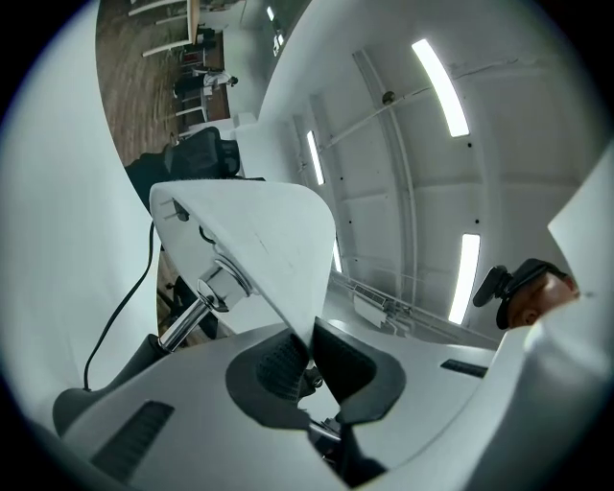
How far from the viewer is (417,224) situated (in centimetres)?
214.6

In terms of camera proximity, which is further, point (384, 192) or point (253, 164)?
point (253, 164)

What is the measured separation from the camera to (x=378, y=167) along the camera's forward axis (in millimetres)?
2330

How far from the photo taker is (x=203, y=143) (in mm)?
729

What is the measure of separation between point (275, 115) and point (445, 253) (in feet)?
16.273

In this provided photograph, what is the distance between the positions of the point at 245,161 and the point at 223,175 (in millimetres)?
2974

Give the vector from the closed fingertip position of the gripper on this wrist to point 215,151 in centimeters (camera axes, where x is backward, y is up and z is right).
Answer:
(-71.9, 75.3, -69.1)

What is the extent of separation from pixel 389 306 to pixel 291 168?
429.5 cm

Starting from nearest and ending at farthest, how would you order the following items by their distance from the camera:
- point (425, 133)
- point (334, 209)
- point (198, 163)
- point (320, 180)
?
1. point (198, 163)
2. point (425, 133)
3. point (320, 180)
4. point (334, 209)

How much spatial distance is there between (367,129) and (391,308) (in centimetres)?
353.1

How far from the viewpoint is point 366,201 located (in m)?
2.874

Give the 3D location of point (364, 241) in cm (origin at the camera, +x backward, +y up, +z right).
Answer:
(-328.6, 16.9, 127.2)

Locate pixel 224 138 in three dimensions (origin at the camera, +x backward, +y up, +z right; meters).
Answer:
(-2.927, 2.862, -2.203)

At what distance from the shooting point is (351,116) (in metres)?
2.250

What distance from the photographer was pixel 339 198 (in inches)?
130.46

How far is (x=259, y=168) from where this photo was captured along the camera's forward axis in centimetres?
346.1

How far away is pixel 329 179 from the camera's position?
124.87 inches

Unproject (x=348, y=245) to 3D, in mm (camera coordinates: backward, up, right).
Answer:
(-3600, 61, 983)

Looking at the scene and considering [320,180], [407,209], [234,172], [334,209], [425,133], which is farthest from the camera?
[334,209]

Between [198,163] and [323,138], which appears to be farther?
[323,138]

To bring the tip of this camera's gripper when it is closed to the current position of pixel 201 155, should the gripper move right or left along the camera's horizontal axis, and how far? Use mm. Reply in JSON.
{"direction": "left", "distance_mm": 768}

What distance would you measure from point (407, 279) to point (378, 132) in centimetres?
278.8

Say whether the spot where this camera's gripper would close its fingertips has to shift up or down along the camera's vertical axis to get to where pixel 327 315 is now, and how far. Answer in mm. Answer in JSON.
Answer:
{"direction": "down", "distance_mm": 1655}

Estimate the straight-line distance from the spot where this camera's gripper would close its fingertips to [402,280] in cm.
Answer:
309.0

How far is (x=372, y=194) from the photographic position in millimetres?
2677

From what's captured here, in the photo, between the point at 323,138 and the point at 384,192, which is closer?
the point at 384,192

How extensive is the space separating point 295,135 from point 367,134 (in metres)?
2.183
